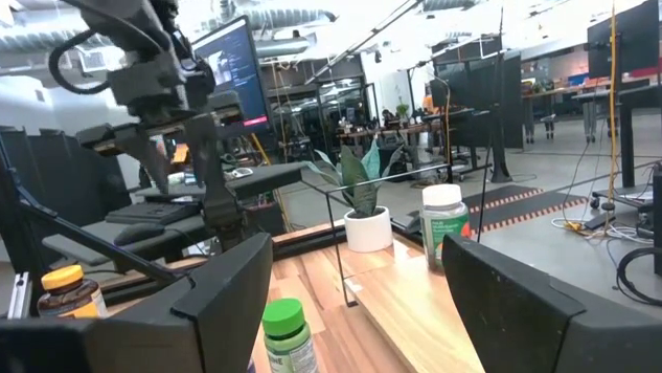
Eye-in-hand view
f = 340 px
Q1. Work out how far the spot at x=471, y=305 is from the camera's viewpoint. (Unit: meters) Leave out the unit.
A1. 0.09

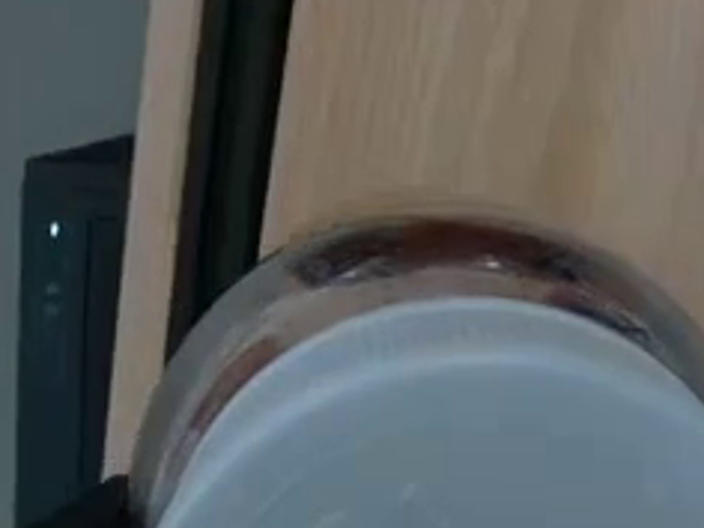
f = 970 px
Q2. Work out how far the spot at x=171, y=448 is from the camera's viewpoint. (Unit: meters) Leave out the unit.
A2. 0.09

